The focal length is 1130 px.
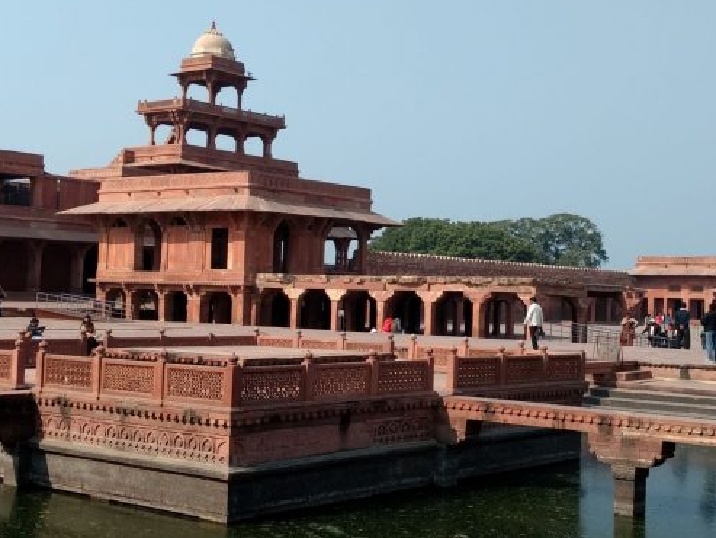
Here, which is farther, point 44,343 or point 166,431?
point 44,343

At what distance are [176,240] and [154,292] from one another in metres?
2.17

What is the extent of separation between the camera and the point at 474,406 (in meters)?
15.8

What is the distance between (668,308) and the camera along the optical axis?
5615 centimetres

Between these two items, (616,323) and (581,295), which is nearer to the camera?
(581,295)

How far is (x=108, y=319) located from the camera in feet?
118

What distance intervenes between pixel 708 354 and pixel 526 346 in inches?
151

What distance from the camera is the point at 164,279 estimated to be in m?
37.3

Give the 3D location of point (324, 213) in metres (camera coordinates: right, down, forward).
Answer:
(-1.04, -1.78, 36.36)

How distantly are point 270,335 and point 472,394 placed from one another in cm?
994

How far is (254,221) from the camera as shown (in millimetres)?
35368

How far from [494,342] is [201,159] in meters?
20.3

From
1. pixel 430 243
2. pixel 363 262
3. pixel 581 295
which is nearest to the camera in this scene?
pixel 581 295

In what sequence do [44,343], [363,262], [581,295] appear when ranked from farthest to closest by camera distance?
[363,262], [581,295], [44,343]

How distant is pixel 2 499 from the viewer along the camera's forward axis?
15.3 metres

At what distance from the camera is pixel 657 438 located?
13.8 m

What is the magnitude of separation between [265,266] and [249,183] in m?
2.61

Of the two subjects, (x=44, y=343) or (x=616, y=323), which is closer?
(x=44, y=343)

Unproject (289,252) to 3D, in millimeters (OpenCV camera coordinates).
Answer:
(-2176, -539, 36884)

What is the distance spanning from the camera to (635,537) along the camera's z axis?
44.4ft

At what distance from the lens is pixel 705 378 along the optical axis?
19.8 meters

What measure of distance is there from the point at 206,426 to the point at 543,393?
645 cm

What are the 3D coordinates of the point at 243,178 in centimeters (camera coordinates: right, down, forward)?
(-352, -281, 3552)
